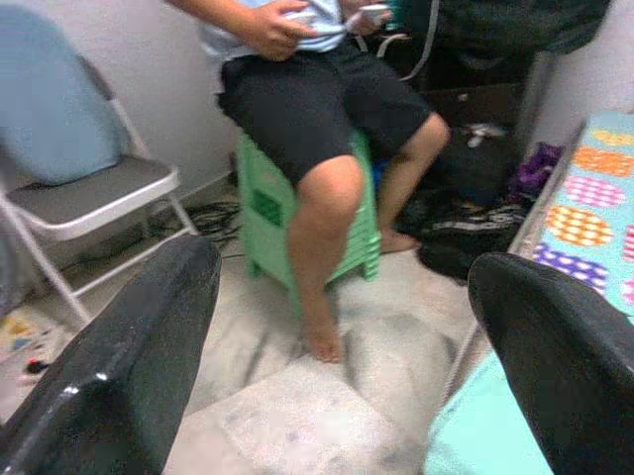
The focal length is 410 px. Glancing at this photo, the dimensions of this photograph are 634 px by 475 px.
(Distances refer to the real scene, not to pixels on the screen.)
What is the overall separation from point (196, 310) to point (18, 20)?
1.275 m

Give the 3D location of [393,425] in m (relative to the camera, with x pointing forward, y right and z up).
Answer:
(0.920, 0.168, -0.424)

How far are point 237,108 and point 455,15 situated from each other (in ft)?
2.116

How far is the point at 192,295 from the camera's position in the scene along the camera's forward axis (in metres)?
0.081

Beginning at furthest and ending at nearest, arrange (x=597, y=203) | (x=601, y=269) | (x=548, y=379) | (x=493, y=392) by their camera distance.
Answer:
(x=597, y=203) → (x=601, y=269) → (x=493, y=392) → (x=548, y=379)

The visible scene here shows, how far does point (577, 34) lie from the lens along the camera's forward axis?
3.225 feet

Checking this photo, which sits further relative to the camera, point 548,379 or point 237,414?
point 237,414

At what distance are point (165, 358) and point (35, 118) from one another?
1.211m

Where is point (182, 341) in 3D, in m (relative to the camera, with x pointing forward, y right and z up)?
(0.077, -0.026, -0.020)

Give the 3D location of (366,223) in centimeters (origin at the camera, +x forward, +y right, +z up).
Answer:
(111.8, 12.7, 4.4)

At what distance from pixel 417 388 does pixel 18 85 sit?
4.010 ft

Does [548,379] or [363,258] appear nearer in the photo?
[548,379]

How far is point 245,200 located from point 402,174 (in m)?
0.455

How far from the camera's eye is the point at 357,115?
0.970 m

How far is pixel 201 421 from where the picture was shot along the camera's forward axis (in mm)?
946

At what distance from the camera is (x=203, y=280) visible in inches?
3.46

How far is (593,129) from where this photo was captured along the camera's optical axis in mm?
1187

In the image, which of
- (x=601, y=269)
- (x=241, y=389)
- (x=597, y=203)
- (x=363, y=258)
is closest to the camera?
(x=601, y=269)

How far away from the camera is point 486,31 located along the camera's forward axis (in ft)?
3.410

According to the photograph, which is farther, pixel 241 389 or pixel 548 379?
pixel 241 389

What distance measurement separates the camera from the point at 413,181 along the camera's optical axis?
1.157 meters

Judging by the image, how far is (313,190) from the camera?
0.744 m

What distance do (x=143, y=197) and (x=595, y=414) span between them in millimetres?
1112
